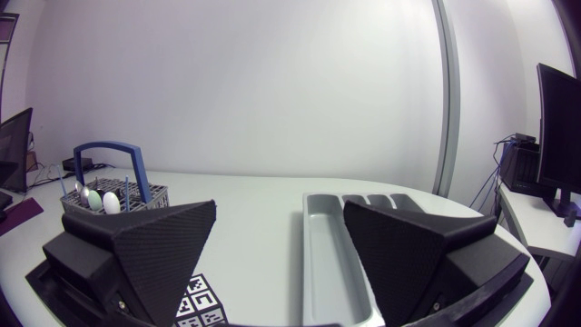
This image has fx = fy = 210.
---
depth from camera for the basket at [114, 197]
Around 8.6 inches.
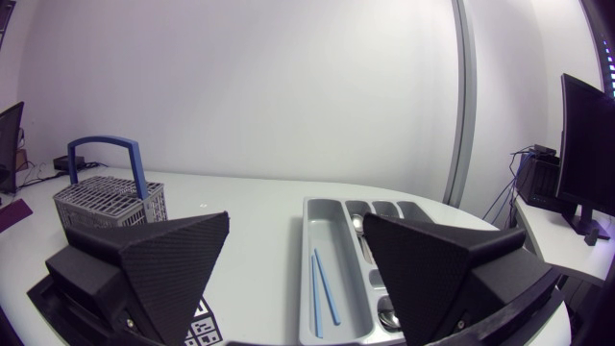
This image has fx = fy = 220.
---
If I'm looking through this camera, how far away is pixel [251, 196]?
24.9 inches or so.
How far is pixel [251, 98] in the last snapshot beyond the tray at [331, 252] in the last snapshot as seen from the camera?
It's 14.6 inches farther away.
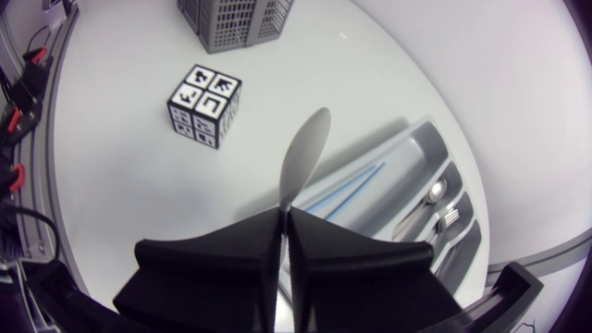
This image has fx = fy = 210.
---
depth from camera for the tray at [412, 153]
Estimated at 13.5 inches.
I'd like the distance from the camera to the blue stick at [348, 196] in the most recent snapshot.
Roughly 10.4 inches.
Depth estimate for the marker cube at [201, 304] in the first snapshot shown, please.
It's roughly 6.5 inches from the lens.
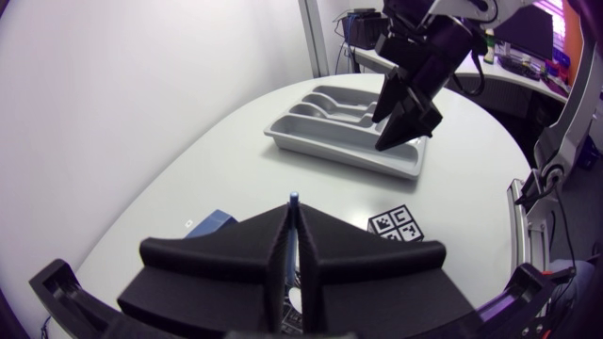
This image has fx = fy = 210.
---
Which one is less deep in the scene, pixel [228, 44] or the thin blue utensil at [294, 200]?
It looks like the thin blue utensil at [294, 200] is nearer.
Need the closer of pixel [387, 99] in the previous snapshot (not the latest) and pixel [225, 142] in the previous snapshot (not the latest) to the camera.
Pixel [225, 142] in the previous snapshot (not the latest) is closer.
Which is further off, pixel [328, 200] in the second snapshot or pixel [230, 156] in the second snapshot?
It's pixel [230, 156] in the second snapshot.
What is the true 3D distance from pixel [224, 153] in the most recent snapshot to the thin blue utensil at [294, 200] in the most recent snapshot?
It's about 20.0 inches.
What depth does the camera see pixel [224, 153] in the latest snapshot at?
Approximately 22.7 inches.
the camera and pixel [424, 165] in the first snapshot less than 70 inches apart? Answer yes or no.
yes
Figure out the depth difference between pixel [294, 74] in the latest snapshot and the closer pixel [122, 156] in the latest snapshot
25.8 inches farther.
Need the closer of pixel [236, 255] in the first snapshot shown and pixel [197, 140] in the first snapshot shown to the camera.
Pixel [236, 255] in the first snapshot shown, by the look of it.
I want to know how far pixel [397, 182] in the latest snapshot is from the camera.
Approximately 14.7 inches.
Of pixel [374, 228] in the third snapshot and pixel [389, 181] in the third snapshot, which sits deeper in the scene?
I'd go with pixel [389, 181] in the third snapshot.
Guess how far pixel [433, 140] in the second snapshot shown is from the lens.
It's roughly 31.6 inches from the lens.
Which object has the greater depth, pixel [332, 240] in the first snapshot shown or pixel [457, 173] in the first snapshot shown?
Probably pixel [457, 173] in the first snapshot shown.
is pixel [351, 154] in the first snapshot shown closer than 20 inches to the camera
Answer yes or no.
no
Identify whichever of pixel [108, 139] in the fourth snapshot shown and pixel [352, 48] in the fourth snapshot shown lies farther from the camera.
That's pixel [352, 48] in the fourth snapshot shown.
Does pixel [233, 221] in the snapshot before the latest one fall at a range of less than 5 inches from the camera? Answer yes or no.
no
